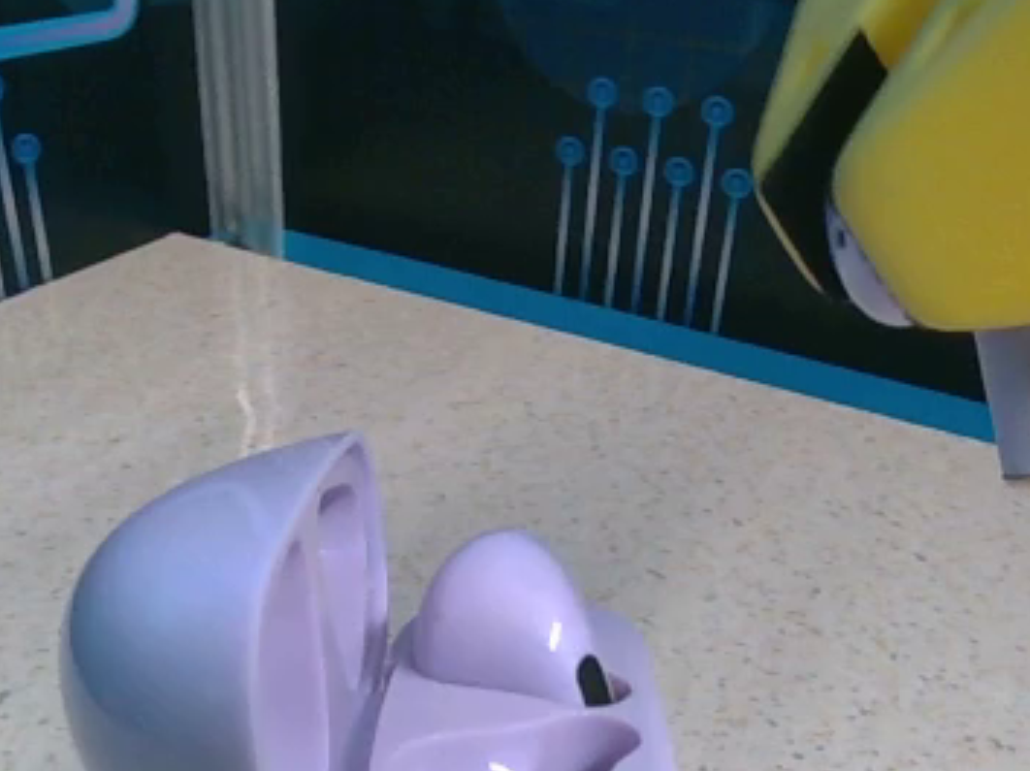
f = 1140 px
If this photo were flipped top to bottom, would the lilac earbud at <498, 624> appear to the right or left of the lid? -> right
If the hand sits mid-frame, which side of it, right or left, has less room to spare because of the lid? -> left
